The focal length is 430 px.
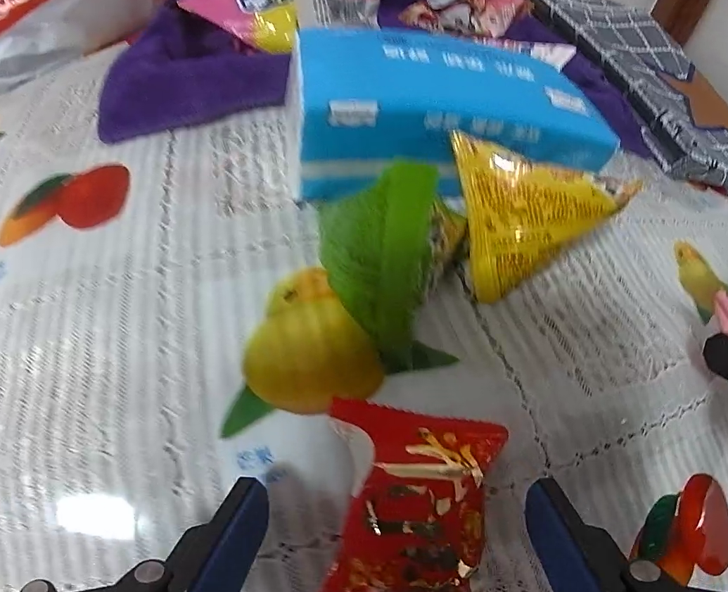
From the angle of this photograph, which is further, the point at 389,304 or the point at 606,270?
the point at 606,270

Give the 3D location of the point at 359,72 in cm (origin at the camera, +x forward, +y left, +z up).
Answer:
(16.6, 0.4, 9.6)

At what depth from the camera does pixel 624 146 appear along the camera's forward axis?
28.8 centimetres

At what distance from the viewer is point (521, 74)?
0.191 metres

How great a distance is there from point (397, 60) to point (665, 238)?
0.202 meters

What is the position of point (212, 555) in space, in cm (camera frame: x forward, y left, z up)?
(7.3, 3.2, -5.1)

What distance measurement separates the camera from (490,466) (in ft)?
0.441

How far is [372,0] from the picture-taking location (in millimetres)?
254

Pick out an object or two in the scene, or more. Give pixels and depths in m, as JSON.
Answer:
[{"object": "desk", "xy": [54, 320], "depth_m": 0.149}, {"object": "green triangular packet", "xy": [388, 250], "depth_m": 0.126}, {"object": "purple cloth", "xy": [181, 88], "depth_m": 0.208}, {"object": "red snack packet", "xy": [416, 521], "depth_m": 0.102}, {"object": "yellow triangular packet", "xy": [518, 215], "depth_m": 0.163}, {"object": "blue tissue pack", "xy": [427, 95], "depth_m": 0.165}]

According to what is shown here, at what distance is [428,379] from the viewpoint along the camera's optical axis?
15.1cm

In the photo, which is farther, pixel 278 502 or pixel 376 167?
pixel 376 167

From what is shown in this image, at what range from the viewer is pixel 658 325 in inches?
7.30

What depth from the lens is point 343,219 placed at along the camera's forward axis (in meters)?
0.138

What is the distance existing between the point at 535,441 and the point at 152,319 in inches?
5.99

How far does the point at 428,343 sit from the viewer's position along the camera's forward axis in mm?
161

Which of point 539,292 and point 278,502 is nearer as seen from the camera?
point 278,502

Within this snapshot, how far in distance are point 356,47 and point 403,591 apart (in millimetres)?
213

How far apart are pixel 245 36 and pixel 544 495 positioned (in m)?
0.280
